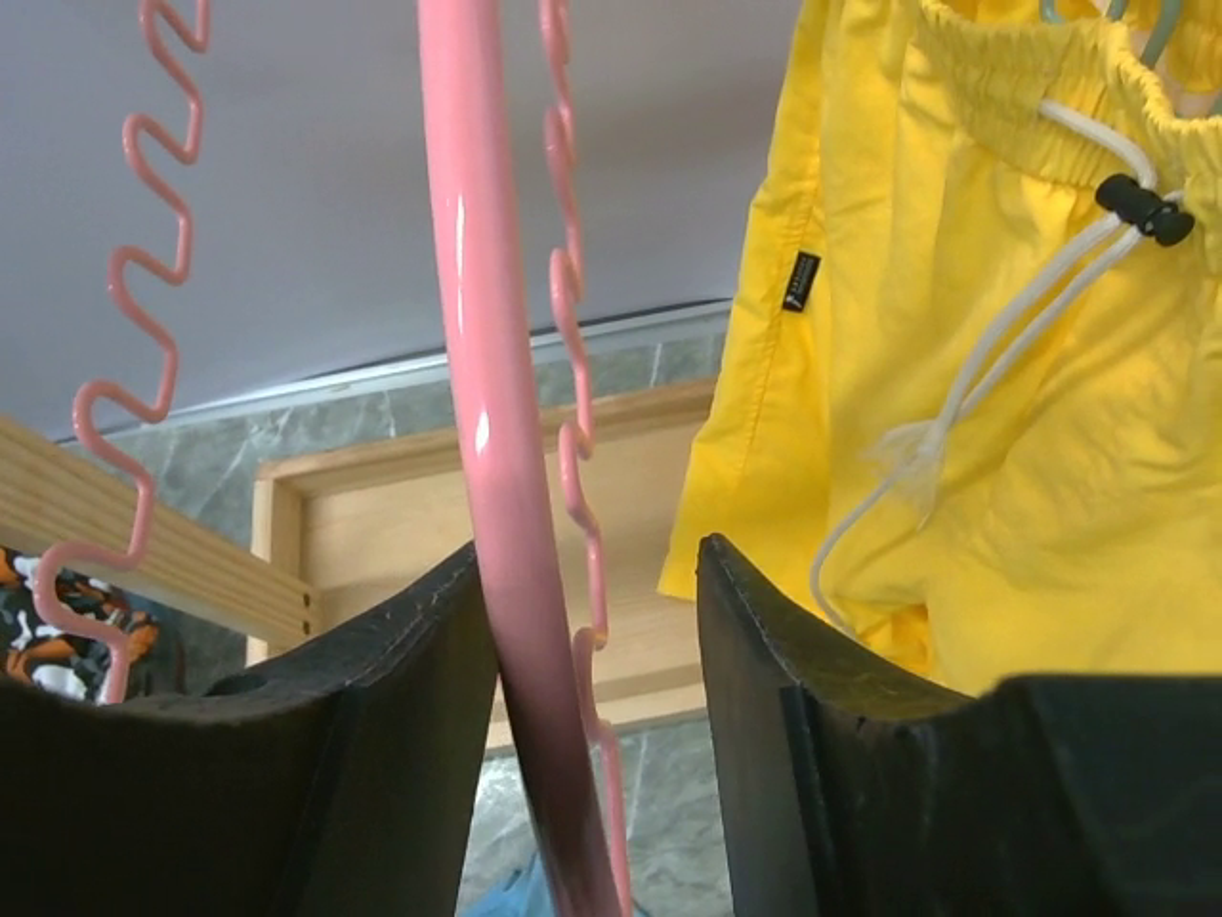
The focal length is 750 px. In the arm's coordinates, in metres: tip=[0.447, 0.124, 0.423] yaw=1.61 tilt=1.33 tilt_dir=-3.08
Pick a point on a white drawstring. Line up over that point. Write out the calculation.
White drawstring: at (909, 449)
Going straight down, the gripper lands at: (599, 548)
Error right in the image ≈ 0.098 m
Error up in the image ≈ 0.078 m
Image right, in the arm's axes = (cos(yaw), sin(yaw)) = (cos(1.61), sin(1.61)) = (-0.039, 0.999)
Image up, in the arm's axes = (-sin(yaw), cos(yaw)) = (-0.999, -0.039)
Move = error right × image right + error up × image up = 0.098 × (-0.039, 0.999) + 0.078 × (-0.999, -0.039) = (-0.082, 0.095) m
Goal = tip + move = (0.447, 0.124) + (-0.082, 0.095) = (0.365, 0.219) m
Distance to move = √((-0.082)² + 0.095²) = 0.125 m
Lined up to begin with (within 0.02 m)? 0.125 ≥ 0.02, so no
